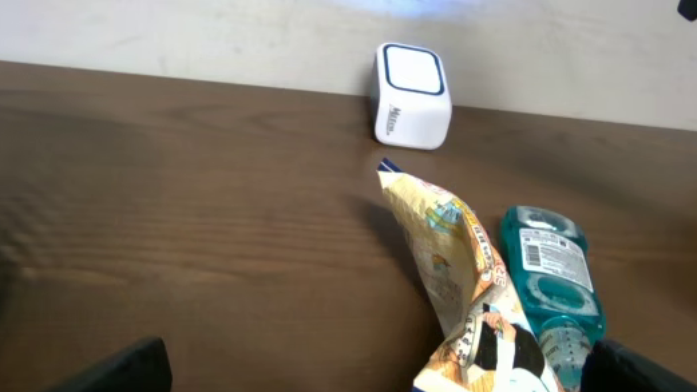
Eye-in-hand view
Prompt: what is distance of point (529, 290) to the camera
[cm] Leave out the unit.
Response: 30.9

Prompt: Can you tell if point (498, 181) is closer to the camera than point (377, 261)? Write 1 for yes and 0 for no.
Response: 0

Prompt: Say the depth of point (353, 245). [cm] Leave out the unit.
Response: 36.5

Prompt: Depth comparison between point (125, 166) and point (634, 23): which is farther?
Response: point (634, 23)

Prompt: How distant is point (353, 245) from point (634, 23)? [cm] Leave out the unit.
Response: 60.2

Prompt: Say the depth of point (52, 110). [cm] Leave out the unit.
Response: 45.2

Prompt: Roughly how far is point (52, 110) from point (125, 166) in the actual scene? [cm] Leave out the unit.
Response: 12.5

